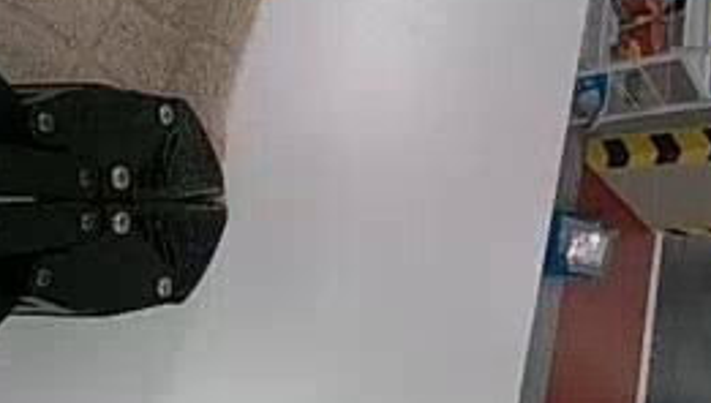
measured depth of the spot at pixel <540, 390> (metres) ... 2.0
measured depth of the spot at pixel <622, 61> (metres) ... 1.5
measured depth of the spot at pixel <347, 96> (metres) ... 0.3
measured depth of the spot at pixel <535, 224> (metres) ... 0.4
measured depth of the spot at pixel <578, 281> (metres) ... 2.2
